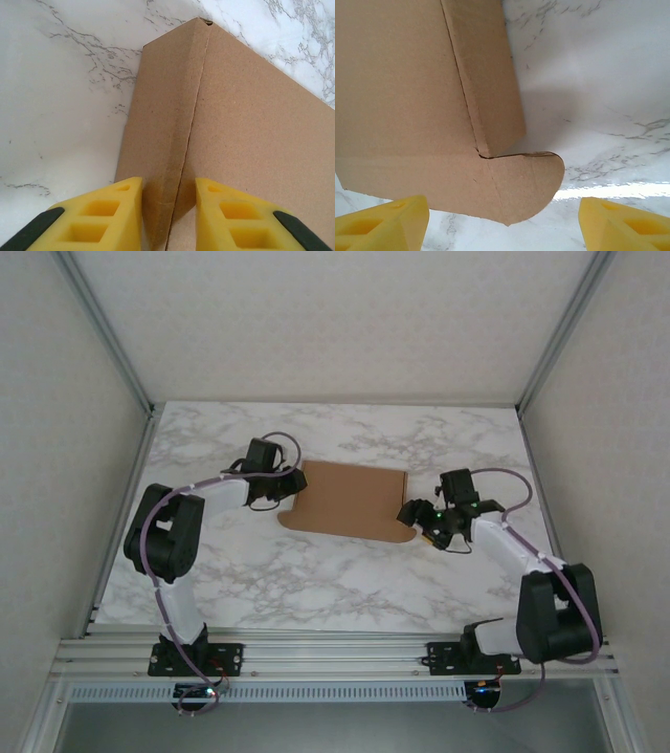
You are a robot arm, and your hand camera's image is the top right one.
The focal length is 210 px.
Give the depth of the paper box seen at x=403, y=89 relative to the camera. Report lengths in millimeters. 138
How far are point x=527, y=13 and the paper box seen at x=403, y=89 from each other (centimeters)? 9.7
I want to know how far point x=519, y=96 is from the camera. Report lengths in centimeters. 15.2
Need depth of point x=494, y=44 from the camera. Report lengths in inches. 5.1
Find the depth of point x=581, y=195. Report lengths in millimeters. 146
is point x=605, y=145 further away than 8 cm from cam yes
